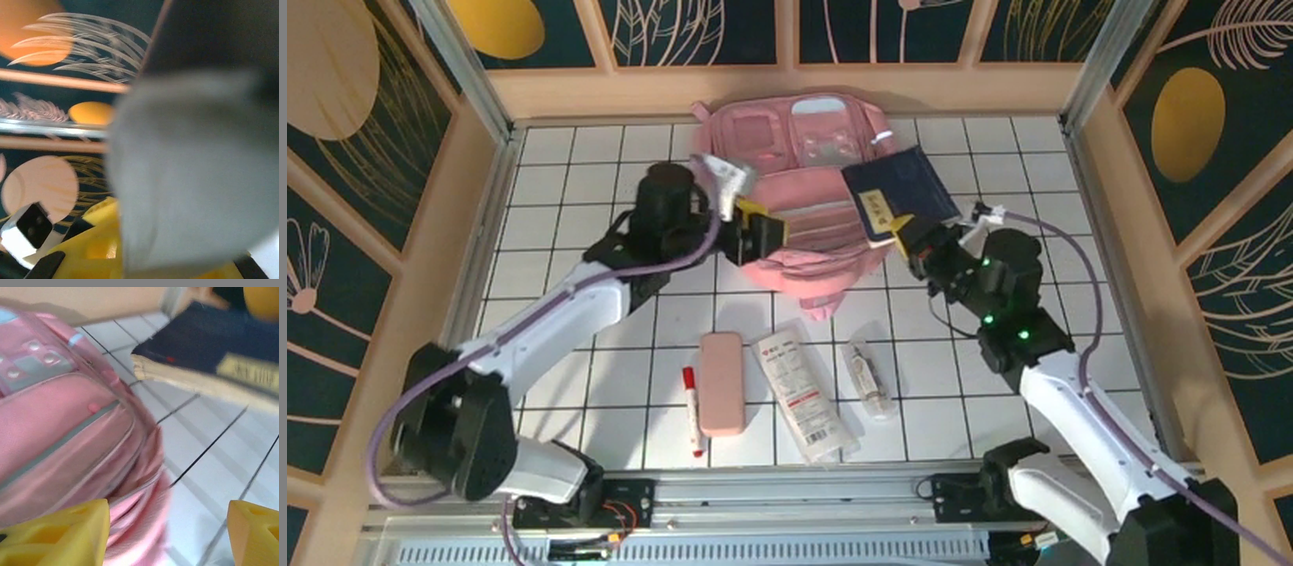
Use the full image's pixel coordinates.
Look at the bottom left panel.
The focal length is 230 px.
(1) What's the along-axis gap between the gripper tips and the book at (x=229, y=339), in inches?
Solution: 6.4 inches
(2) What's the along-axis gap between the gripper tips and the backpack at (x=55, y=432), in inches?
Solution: 6.8 inches
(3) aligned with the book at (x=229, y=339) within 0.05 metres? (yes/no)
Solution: No
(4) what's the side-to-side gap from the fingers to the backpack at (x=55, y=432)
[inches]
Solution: Left 5.2 inches
